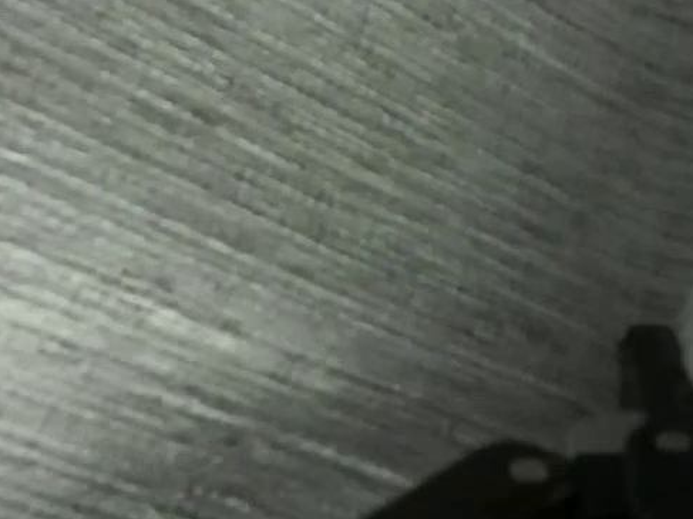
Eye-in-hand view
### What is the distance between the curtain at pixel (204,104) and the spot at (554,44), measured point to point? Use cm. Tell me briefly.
About 6.3 centimeters apart.

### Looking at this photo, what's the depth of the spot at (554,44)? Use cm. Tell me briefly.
Roughly 18.4 centimeters from the viewpoint.

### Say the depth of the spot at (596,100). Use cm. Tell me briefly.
It's about 18.6 centimeters away.

